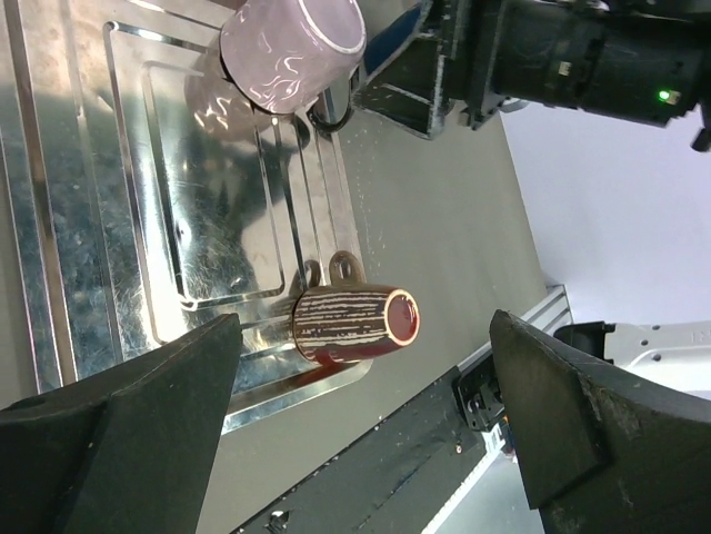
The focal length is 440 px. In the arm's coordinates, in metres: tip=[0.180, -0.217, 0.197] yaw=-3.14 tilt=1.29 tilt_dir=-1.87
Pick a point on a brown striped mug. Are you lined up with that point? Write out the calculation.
Brown striped mug: pixel (349, 322)
Going straight down, the gripper lands at: (160, 357)
Offset right in the image ~ 0.112 m
Offset up in the image ~ 0.030 m
Image right, in the arm's axes = (cos(yaw), sin(yaw)) = (cos(-3.14), sin(-3.14)) = (-1.000, -0.002)
Image up, in the arm's axes = (-sin(yaw), cos(yaw)) = (0.002, -1.000)
Move = offset right * image right + offset up * image up = 0.112 * (-1.000, -0.002) + 0.030 * (0.002, -1.000) = (-0.112, -0.030) m
Goal = tip + move = (0.180, -0.217) + (-0.112, -0.030) = (0.068, -0.247) m
Distance to move = sqrt((-0.112)**2 + (-0.030)**2) = 0.116 m
Lined up (within 0.02 m)? 0.116 >= 0.02, so no
